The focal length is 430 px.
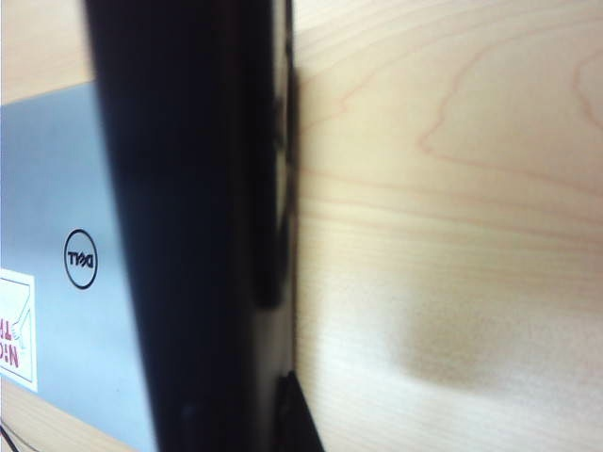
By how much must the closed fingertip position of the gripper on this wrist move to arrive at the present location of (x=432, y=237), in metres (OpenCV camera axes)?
(0.061, -0.032, 0.080)

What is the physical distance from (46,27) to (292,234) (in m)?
0.287

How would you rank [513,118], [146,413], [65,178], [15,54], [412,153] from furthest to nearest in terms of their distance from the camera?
[15,54]
[65,178]
[146,413]
[412,153]
[513,118]

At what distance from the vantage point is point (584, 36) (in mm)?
145

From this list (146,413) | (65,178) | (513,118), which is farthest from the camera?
(65,178)

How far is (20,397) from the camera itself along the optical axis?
389 millimetres

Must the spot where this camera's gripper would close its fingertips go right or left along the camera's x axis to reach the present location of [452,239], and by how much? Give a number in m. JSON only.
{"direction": "right", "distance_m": 0.067}

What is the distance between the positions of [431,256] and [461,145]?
0.150ft

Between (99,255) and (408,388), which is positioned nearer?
(408,388)

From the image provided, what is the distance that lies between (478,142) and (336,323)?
0.330 ft

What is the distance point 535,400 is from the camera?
0.157m

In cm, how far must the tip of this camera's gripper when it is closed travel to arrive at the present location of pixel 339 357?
11.2

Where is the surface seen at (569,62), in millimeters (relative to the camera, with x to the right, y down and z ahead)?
(91, -56, 148)

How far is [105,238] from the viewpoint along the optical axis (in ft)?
0.880

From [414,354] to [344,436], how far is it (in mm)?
56

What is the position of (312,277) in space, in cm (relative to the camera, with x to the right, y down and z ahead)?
(0.3, 2.6, 20.8)

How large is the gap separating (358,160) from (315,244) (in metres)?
0.045

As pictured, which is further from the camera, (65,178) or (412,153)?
(65,178)

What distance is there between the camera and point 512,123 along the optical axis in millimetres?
158

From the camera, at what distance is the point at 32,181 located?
31.6 centimetres

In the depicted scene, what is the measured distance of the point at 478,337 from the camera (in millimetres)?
167

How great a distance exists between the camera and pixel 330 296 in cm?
20.3

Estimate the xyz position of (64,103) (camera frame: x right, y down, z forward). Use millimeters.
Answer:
(-161, -81, 287)

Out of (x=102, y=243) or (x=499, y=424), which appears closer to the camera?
(x=499, y=424)

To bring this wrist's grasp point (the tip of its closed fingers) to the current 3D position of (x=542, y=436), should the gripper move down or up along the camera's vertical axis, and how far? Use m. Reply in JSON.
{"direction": "down", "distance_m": 0.040}

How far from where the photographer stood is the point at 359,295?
19.5 centimetres

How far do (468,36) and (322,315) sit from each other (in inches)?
5.31
